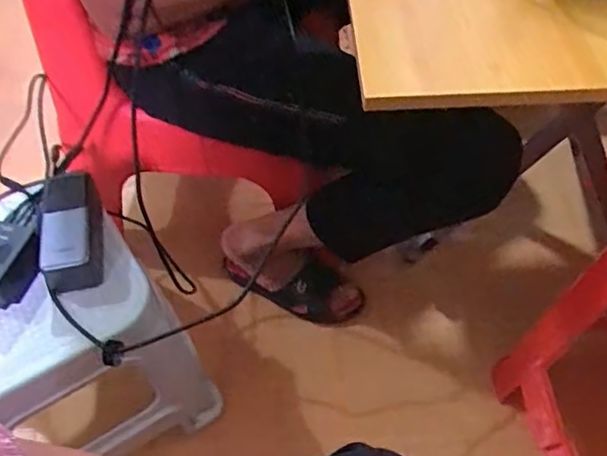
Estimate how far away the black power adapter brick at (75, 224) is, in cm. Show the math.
Edges: (72, 172), (71, 291)
Actual size ≈ 13.4 cm
Apparent size = √((72 - 71)² + (291 - 172)²) = 119 px
Focal length ≈ 640 px
Depth = focal length × actual size / apparent size = 640 × 13.4 / 119 = 72.1 cm
